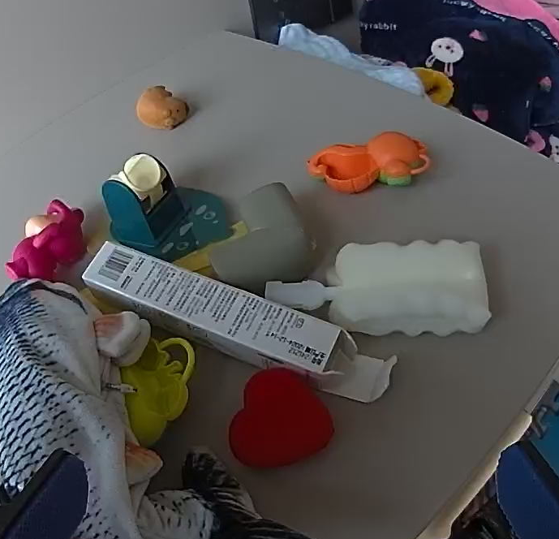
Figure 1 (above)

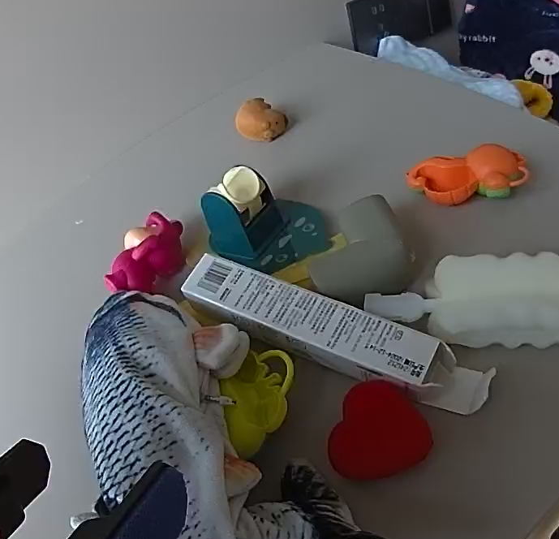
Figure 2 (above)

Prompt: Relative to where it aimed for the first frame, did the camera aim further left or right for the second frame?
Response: left

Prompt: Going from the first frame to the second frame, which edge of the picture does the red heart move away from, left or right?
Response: left

